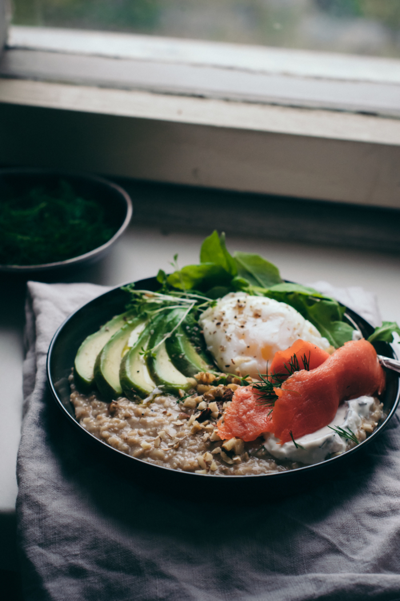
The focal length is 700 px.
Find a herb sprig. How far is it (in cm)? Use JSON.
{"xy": [278, 380], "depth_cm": 39.6}
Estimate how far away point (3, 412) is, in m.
0.421
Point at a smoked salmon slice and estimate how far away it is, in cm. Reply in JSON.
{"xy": [306, 396], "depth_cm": 36.9}
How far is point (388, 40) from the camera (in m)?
0.572
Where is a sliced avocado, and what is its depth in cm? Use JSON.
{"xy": [115, 358], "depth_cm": 42.3}
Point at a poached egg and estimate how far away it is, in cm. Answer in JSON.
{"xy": [253, 332], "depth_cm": 43.9}
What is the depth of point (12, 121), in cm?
60.9
